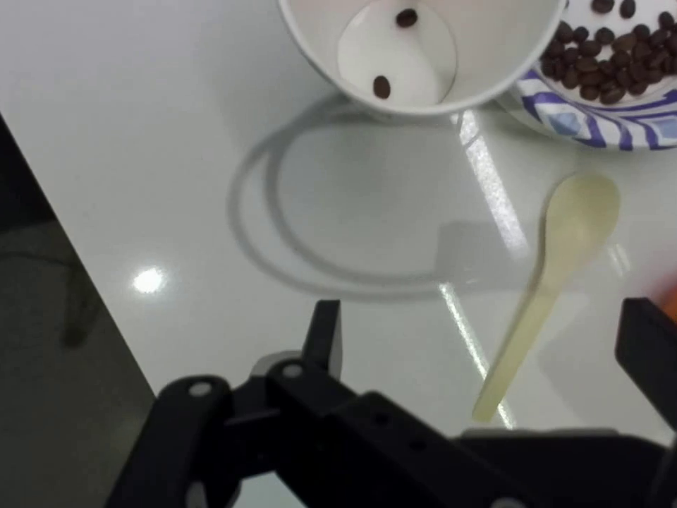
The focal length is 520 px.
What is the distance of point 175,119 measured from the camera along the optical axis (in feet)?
0.89

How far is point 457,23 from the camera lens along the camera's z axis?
248 millimetres

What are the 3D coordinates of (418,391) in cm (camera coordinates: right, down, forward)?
(4.4, 7.6, 28.1)

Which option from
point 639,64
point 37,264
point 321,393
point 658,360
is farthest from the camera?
point 37,264

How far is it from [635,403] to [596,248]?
0.09 m

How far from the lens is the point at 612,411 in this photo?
0.914 feet

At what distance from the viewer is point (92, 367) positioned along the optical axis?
1.09m

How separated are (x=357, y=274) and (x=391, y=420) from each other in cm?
18.5

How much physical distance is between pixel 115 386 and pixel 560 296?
1.03 metres

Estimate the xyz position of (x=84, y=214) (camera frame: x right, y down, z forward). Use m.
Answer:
(-0.128, -0.020, 0.277)

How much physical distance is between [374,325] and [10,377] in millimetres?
1079

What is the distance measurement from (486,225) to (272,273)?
0.381ft

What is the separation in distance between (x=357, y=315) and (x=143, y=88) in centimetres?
15.8

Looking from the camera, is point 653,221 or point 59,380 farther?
point 59,380

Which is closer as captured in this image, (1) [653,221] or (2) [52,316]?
(1) [653,221]

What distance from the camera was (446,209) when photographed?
26.9cm

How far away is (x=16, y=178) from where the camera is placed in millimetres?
1044

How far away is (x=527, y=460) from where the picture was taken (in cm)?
8.7

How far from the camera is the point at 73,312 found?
107.7 cm

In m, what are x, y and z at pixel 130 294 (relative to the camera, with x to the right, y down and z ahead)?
(-0.108, 0.021, 0.281)

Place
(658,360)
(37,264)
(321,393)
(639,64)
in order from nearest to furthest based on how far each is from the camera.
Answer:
(321,393) → (658,360) → (639,64) → (37,264)

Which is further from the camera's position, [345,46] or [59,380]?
[59,380]

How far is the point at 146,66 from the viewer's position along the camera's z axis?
268 mm
